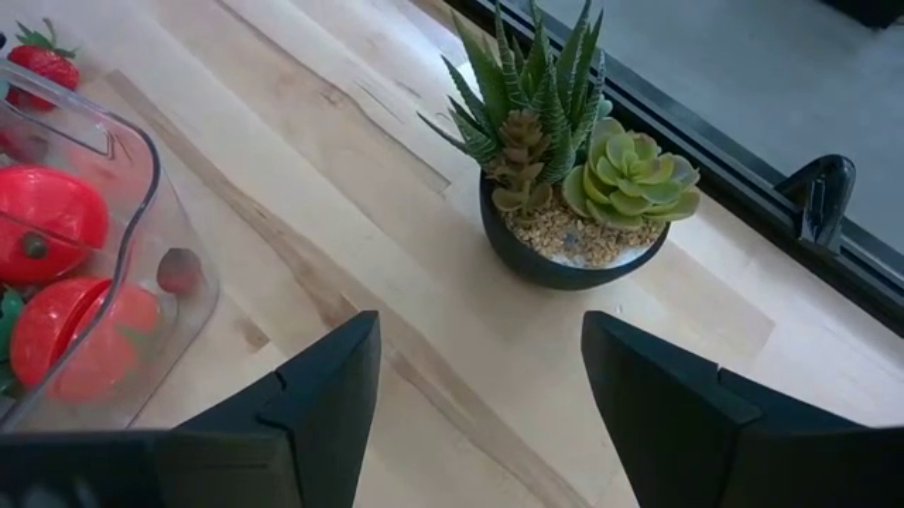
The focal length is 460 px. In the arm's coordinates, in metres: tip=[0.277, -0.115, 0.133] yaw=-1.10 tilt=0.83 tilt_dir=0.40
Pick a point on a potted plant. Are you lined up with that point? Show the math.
Potted plant: pixel (585, 191)
Spot straight below the gripper: (448, 415)
Error right in the picture ≈ 0.061 m
Error up in the picture ≈ 0.095 m
Picture right, in the arm's axes = (cos(yaw), sin(yaw)) = (cos(-1.10), sin(-1.10)) = (0.454, -0.891)
Picture up, in the arm's axes = (-sin(yaw), cos(yaw)) = (0.891, 0.454)
Move = error right × picture right + error up × picture up = 0.061 × (0.454, -0.891) + 0.095 × (0.891, 0.454) = (0.112, -0.011) m
Goal = tip + move = (0.277, -0.115) + (0.112, -0.011) = (0.389, -0.126) m
Distance to move = √(0.112² + (-0.011)²) = 0.113 m
Lined up (within 0.02 m)? 0.113 ≥ 0.02, so no
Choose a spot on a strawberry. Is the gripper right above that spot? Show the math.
Strawberry: pixel (36, 55)
Spot straight below the gripper: (448, 415)
Error right in the picture ≈ -0.254 m
Error up in the picture ≈ 0.198 m
Picture right, in the arm's axes = (cos(yaw), sin(yaw)) = (cos(-1.10), sin(-1.10)) = (0.454, -0.891)
Picture up, in the arm's axes = (-sin(yaw), cos(yaw)) = (0.891, 0.454)
Move = error right × picture right + error up × picture up = -0.254 × (0.454, -0.891) + 0.198 × (0.891, 0.454) = (0.061, 0.316) m
Goal = tip + move = (0.277, -0.115) + (0.061, 0.316) = (0.338, 0.201) m
Distance to move = √(0.061² + 0.316²) = 0.322 m
Lined up (within 0.02 m)? 0.322 ≥ 0.02, so no
